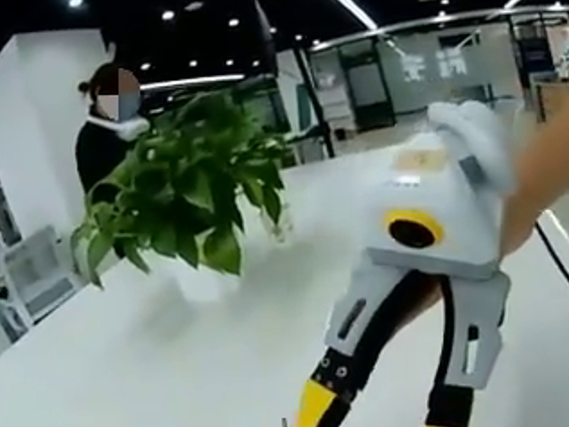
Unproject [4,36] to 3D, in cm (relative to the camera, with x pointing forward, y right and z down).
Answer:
(251.3, -254.3, -175.6)

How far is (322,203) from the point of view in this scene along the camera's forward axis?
105.1 cm

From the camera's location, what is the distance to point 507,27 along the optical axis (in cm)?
468.1

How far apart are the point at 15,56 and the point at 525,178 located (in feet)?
11.605

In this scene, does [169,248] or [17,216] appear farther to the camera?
[17,216]

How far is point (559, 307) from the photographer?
346mm

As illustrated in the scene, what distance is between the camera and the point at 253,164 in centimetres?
57.5

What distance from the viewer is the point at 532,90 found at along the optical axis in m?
4.678

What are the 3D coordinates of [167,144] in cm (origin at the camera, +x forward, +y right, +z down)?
(60.0, -19.1, -11.8)

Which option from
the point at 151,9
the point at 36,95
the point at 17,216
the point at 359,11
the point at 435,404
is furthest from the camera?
the point at 359,11

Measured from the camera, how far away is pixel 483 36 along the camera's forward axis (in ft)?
15.968

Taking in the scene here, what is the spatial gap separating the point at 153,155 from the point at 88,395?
1.296 ft

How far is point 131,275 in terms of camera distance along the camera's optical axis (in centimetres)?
96.1

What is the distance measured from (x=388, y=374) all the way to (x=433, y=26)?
6051 mm

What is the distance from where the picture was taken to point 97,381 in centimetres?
49.0

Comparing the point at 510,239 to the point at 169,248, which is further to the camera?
the point at 169,248

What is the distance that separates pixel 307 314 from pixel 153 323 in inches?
11.66

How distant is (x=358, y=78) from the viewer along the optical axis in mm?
5528

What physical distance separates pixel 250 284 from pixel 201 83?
5.087 metres

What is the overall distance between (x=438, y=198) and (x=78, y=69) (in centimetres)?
366.9

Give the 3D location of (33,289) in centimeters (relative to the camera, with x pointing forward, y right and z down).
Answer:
(207.2, -166.5, 44.3)

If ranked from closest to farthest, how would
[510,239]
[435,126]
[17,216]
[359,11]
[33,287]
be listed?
[435,126], [510,239], [33,287], [17,216], [359,11]
